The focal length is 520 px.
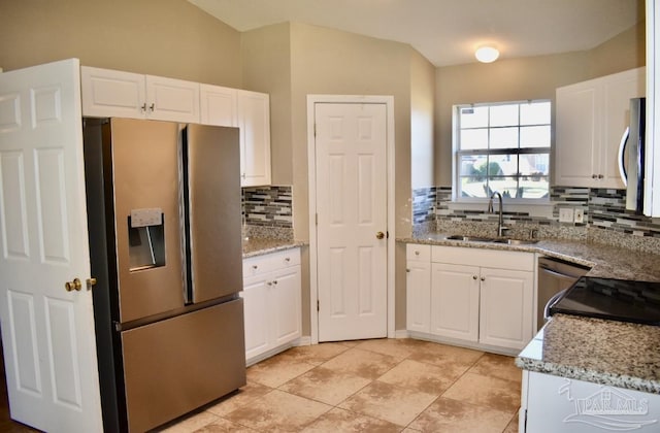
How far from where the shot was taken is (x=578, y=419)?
59.0 inches

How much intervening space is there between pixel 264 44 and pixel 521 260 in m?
2.55

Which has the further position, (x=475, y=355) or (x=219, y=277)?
(x=475, y=355)

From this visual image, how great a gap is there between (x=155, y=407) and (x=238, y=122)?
2048mm

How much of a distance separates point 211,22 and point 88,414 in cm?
288

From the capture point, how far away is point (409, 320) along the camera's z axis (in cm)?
425

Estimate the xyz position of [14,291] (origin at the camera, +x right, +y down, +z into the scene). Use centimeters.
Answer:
(-168, 40, 277)

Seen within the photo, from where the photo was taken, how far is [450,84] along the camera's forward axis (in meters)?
4.62

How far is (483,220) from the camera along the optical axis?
4535 millimetres

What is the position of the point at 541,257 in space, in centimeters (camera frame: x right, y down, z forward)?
(148, 28, 362)

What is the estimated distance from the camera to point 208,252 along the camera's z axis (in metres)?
2.98

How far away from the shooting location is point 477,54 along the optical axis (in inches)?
155

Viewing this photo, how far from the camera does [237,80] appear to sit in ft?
13.9

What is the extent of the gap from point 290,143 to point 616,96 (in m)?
2.25

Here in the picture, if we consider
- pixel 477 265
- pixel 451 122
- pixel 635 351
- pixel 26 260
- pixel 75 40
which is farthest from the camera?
pixel 451 122

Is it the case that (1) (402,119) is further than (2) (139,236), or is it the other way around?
(1) (402,119)

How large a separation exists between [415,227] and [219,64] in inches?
81.1

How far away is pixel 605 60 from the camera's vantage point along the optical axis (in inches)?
149

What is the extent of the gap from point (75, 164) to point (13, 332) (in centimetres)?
108

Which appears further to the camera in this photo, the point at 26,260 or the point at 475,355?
the point at 475,355

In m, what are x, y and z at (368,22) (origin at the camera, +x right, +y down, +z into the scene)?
(0.29, -1.44, 3.83)

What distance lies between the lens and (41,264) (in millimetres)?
2631

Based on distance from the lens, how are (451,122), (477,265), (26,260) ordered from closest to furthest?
1. (26,260)
2. (477,265)
3. (451,122)
